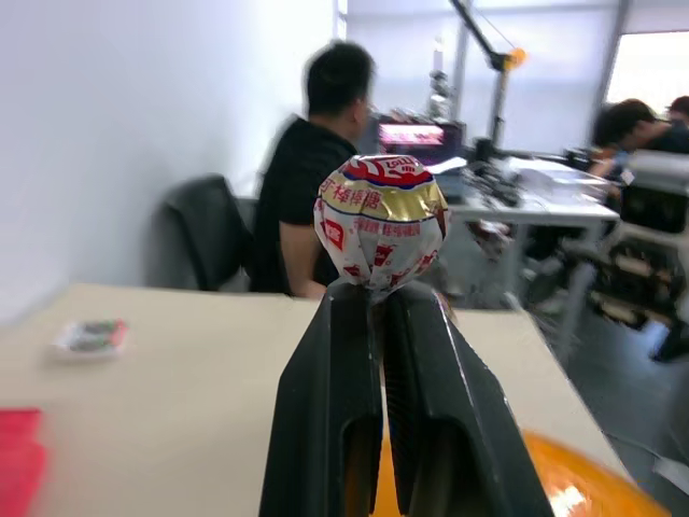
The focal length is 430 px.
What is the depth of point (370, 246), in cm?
7.9
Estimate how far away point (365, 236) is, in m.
0.079
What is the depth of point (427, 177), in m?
0.085
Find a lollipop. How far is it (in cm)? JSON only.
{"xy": [379, 222], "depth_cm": 7.8}
